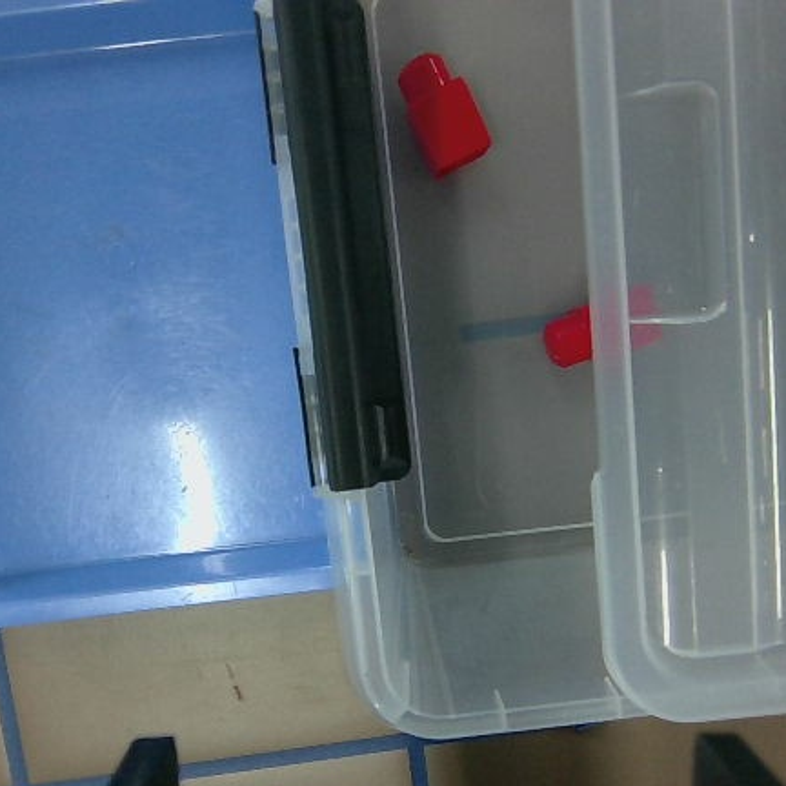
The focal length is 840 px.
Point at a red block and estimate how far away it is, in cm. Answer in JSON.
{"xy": [446, 119], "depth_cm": 43.1}
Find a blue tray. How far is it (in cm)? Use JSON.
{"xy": [57, 173], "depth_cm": 46.2}
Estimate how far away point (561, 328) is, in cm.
45.1
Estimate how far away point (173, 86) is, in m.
0.457
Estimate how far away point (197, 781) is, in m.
0.507
